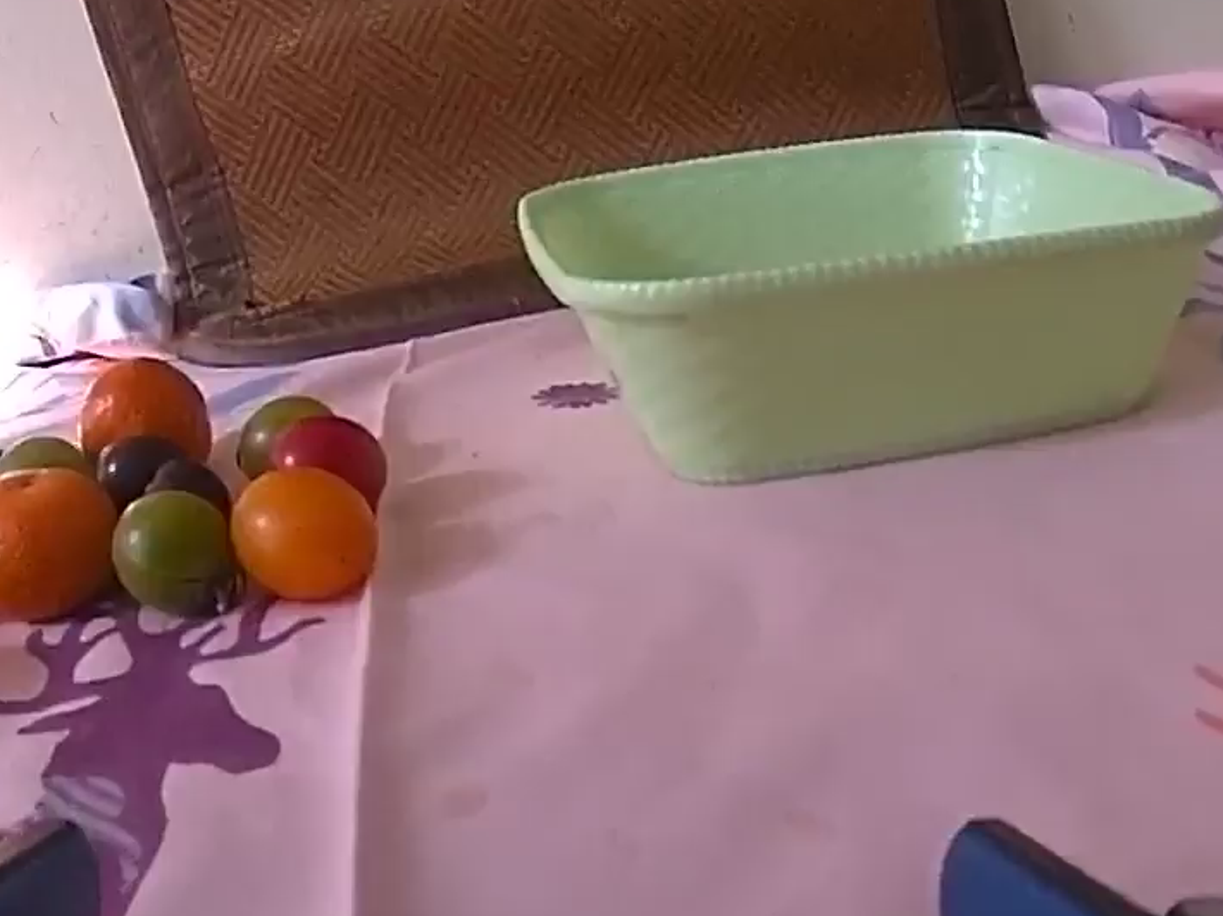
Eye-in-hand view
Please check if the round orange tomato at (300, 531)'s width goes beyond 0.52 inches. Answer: Yes
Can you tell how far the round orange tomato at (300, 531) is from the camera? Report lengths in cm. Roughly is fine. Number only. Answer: 28
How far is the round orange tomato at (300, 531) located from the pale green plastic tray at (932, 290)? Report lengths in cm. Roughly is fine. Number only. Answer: 15
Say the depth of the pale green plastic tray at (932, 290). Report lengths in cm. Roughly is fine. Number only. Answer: 27
